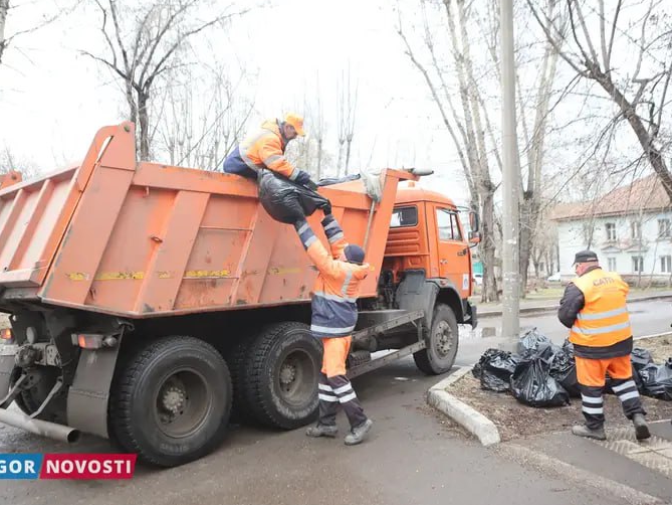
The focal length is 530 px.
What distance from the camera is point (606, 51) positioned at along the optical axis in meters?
7.44

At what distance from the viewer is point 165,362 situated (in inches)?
151

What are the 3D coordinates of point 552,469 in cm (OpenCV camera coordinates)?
(149, 148, 359)

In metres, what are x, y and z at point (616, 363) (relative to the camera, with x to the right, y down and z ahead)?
(2.27, 0.90, 4.24)

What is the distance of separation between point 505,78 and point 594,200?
8.10 feet

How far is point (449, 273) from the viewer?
7373 millimetres

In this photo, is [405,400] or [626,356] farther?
[405,400]

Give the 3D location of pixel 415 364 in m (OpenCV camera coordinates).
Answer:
(1.19, 1.68, 7.85)

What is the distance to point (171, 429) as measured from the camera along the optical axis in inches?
158

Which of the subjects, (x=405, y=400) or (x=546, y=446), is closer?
(x=546, y=446)

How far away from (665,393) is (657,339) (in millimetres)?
4677

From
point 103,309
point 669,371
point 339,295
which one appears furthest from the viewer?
point 669,371

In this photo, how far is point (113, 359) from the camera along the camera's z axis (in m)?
3.75

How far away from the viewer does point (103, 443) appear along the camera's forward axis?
14.7 feet

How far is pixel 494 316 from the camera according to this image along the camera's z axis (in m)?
16.6

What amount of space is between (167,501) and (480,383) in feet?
11.5

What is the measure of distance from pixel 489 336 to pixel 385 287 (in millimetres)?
5753

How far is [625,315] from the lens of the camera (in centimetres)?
415

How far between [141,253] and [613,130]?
253 inches

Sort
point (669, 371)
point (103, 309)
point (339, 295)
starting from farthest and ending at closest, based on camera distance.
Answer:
point (669, 371)
point (339, 295)
point (103, 309)

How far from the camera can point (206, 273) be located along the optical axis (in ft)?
13.9

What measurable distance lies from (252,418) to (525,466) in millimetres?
2310
